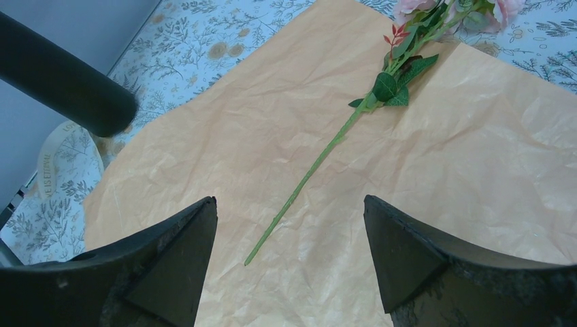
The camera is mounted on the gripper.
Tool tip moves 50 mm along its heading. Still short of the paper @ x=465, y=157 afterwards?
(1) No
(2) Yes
(2)
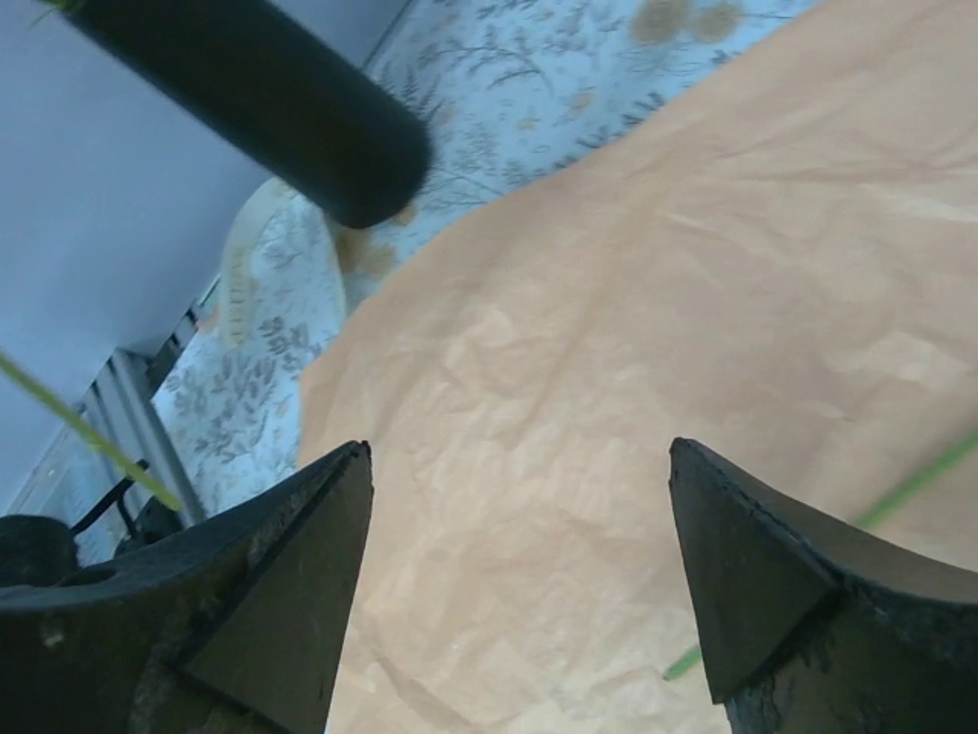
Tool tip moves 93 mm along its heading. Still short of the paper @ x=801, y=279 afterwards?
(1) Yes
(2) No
(1)
